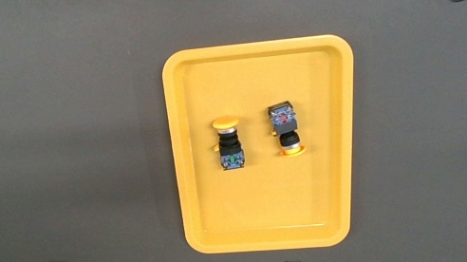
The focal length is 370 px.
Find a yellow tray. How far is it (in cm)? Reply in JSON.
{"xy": [280, 201], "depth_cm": 60.7}
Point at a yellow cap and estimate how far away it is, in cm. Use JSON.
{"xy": [225, 122], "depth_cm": 54.3}
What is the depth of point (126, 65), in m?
0.555
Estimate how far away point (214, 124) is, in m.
0.544
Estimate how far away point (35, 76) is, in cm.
57.2
